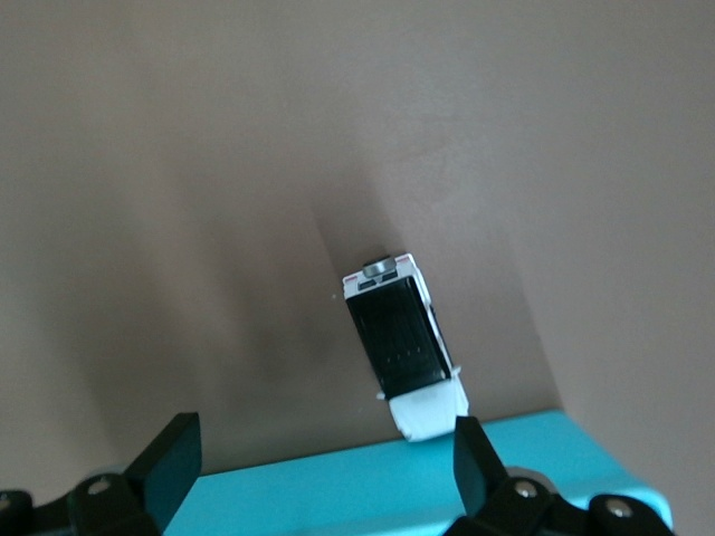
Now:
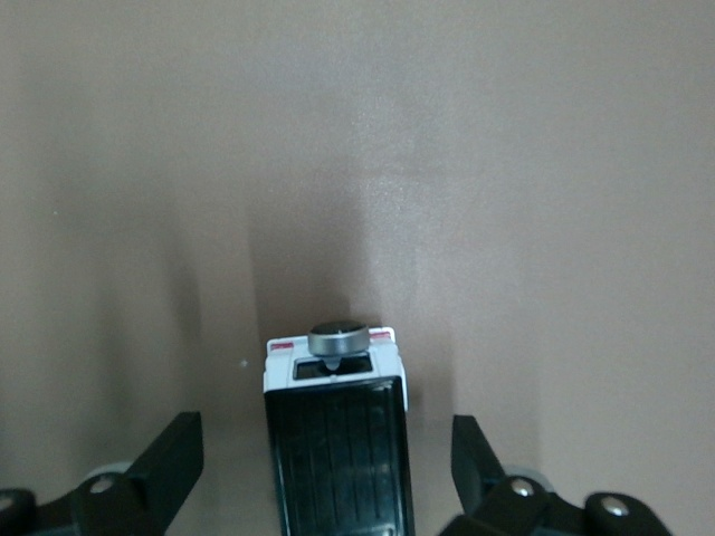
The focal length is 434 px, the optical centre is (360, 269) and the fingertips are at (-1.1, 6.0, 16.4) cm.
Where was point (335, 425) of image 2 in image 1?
[384, 307]
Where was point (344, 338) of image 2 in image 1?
[381, 264]
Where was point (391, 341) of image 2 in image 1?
[409, 261]
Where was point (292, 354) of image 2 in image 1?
[356, 280]
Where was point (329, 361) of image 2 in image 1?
[376, 279]
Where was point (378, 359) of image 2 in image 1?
[401, 270]
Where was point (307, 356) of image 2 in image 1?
[364, 279]
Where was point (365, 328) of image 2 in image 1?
[392, 257]
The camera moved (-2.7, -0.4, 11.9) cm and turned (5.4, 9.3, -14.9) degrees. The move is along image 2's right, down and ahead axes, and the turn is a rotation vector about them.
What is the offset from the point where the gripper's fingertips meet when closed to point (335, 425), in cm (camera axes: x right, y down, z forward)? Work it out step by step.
Same point in image 1: (384, 307)
Lens distortion: small
Corrected for the turn = (384, 307) rotated by (-5.4, -9.3, 14.9) degrees = (298, 344)
Shift in y = 344 - 425 = -81 px
Pixels from centre = 344 - 269 = 75 px
Depth = (focal length × move down - pixels from centre × move ahead) / shift = (434 × (-0.4) - 75 × 11.9) / (-81) = (-173.6 - 892.5) / (-81) = -1066.1 / (-81) = 13.2 cm
Right of the camera = (x - centre x) × depth / focal length = (335 - 360) × 13.2 / 434 = -0.8 cm
Down from the camera = (y - centre y) × depth / focal length = (425 - 269) × 13.2 / 434 = 4.7 cm
Offset = (right, down, depth) - fingertips = (-0.8, 4.7, 13.2) - (-1.1, 6.0, 16.4) = (0.3, -1.3, -3.2) cm
Is that point where the fingertips would close? maybe
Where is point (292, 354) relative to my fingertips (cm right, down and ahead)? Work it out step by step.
Same point in image 1: (356, 280)
Lens distortion: small
Corrected for the turn = (356, 280) rotated by (-5.4, -9.3, 14.9) degrees = (277, 311)
Shift in y = 311 - 354 = -43 px
Pixels from centre = 311 - 269 = 42 px
Depth = (focal length × move down - pixels from centre × move ahead) / shift = (434 × (-0.4) - 42 × 11.9) / (-43) = (-173.6 - 499.8) / (-43) = -673.4 / (-43) = 15.7 cm
Right of the camera = (x - centre x) × depth / focal length = (292 - 360) × 15.7 / 434 = -2.5 cm
Down from the camera = (y - centre y) × depth / focal length = (354 - 269) × 15.7 / 434 = 3.1 cm
Offset = (right, down, depth) - fingertips = (-2.5, 3.1, 15.7) - (-1.1, 6.0, 16.4) = (-1.4, -2.9, -0.7) cm
Is that point where the fingertips would close? no
